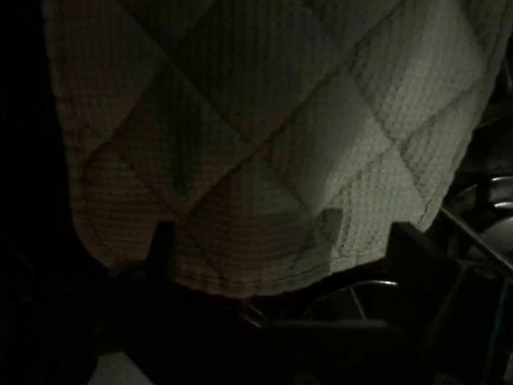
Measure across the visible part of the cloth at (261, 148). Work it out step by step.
True size ≈ 18.4 cm
Edge pixels: (65, 148), (465, 148)
Size in pixels = 465 − 65 = 400 px
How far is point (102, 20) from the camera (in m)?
0.16
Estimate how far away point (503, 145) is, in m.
0.25
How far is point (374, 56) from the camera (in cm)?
15.4
